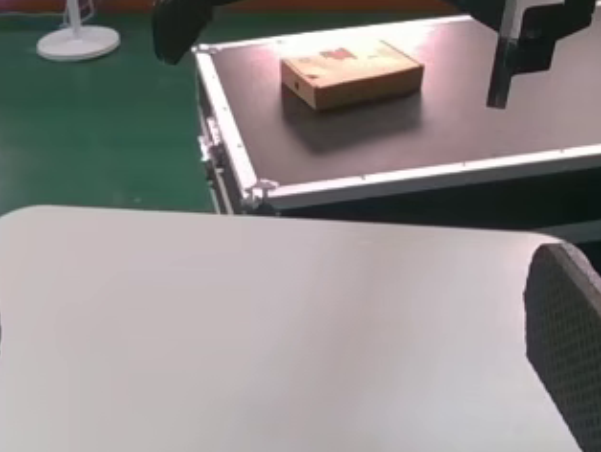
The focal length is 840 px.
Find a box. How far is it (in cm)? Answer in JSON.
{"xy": [349, 75], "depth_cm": 168.6}
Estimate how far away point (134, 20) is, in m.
3.751
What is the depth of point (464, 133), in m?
1.575
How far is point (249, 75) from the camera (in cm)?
179.6
